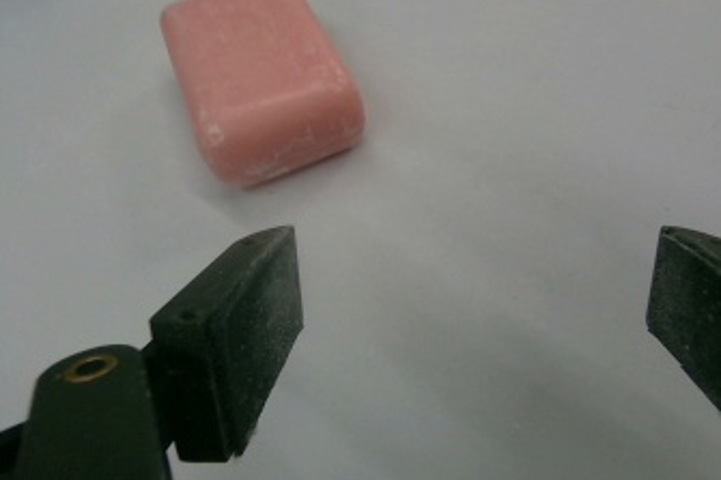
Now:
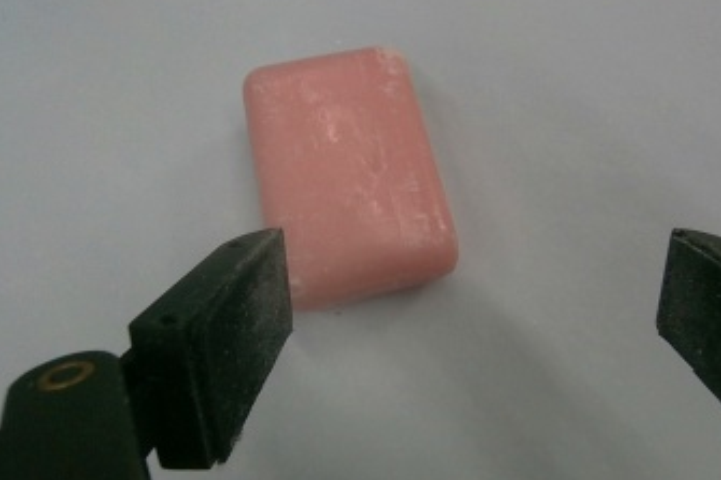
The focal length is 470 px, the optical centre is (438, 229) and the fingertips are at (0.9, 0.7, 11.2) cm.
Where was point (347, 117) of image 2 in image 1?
[247, 17]
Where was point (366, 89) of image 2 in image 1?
out of view
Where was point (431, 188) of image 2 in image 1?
[326, 49]
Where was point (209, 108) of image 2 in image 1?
[140, 71]
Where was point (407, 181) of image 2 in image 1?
[304, 48]
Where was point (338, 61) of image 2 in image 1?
out of view
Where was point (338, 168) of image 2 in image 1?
[244, 49]
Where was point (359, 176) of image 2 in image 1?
[262, 52]
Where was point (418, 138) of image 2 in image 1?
[310, 22]
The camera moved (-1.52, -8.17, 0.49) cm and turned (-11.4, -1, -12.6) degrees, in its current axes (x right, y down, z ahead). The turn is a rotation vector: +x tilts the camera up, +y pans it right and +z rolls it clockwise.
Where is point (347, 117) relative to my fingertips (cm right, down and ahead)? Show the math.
Match in image 1: (247, 17)
Lens distortion: small
With the camera's turn undone = (247, 17) rotated by (11.4, 1, 12.6) degrees = (300, -149)
Shift in y = -149 - 117 = -266 px
Pixels from centre = -149 - 229 = -378 px
Depth = (focal length * move down - pixels from centre * move ahead) / shift = (470 * (-8.17) - (-378) * 0.49) / (-266) = (-3839.9 - (-185.22)) / (-266) = -3654.68 / (-266) = 13.7 cm
Right of the camera = (x - centre x) * depth / focal length = (347 - 438) * 13.7 / 470 = -2.7 cm
Down from the camera = (y - centre y) * depth / focal length = (117 - 229) * 13.7 / 470 = -3.3 cm
From the fingertips = (right, down, depth) - fingertips = (-2.7, -3.3, 13.7) - (0.9, 0.7, 11.2) = (-3.6, -4.0, 2.5) cm
Would closing now pinch that exact spot? no
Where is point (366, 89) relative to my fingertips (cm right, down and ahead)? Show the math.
Match in image 1: out of view, so can't triangulate
Depth ~ 14.1 cm
Right of the camera = (x - centre x) * depth / focal length = (366 - 438) * 14.1 / 470 = -2.2 cm
Down from the camera = (y - centre y) * depth / focal length = (89 - 229) * 14.1 / 470 = -4.2 cm
From the fingertips = (right, down, depth) - fingertips = (-2.2, -4.2, 14.1) - (0.9, 0.7, 11.2) = (-3.1, -4.9, 2.9) cm
Would closing now pinch that exact spot? no
